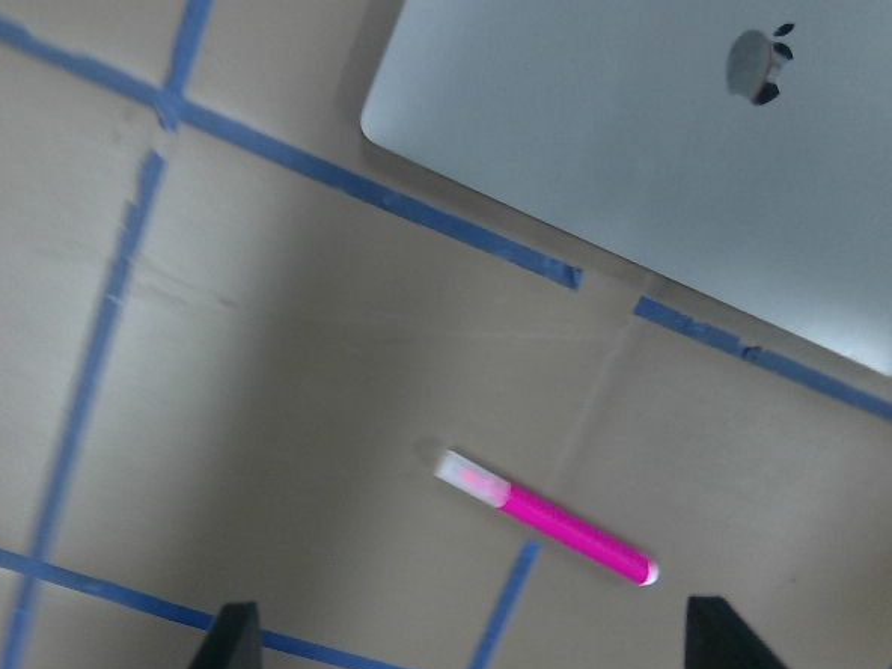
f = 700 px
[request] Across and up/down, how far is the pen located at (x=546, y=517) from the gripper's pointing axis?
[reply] 6.0 cm right and 5.0 cm down
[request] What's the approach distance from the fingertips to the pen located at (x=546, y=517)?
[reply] 21.7 cm
